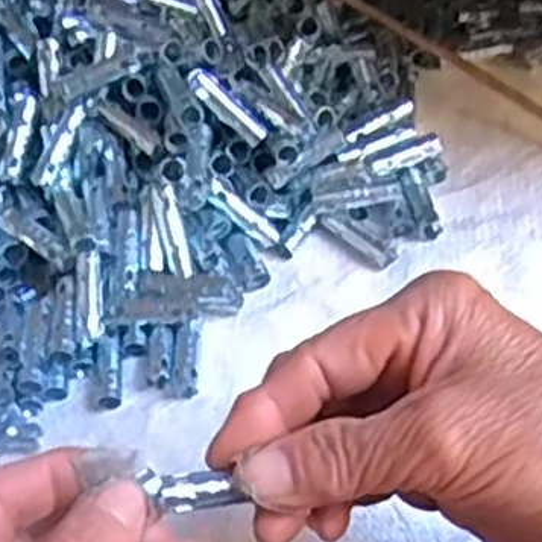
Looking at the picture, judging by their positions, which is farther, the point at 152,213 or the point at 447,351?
the point at 152,213

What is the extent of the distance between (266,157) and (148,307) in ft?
0.284

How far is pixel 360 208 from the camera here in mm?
456

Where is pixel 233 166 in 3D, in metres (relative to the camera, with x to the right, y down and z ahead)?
(-0.017, -0.046, 0.448)

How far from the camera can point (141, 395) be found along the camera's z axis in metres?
0.410

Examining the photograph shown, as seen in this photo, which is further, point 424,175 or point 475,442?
point 424,175

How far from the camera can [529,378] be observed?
270 mm

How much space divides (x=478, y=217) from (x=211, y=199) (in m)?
0.119

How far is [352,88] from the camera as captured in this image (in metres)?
0.490

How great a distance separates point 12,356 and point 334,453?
178 mm

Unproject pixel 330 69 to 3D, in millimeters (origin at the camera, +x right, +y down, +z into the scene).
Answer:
(29, -99, 498)

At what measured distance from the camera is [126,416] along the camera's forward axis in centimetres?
40.7

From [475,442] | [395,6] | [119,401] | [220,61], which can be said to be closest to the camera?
[475,442]

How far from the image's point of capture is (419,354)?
0.285 m

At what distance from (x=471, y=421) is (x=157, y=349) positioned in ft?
0.604

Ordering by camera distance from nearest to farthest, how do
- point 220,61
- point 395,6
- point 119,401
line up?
point 119,401 < point 220,61 < point 395,6

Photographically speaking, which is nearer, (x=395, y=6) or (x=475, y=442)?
(x=475, y=442)

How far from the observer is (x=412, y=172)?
46.5cm

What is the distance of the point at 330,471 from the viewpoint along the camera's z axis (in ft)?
0.913

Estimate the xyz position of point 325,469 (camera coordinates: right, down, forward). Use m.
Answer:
(0.015, 0.055, 0.279)

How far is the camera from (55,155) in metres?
0.454

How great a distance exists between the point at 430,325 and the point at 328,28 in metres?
0.258

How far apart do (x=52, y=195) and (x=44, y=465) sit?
0.198 meters
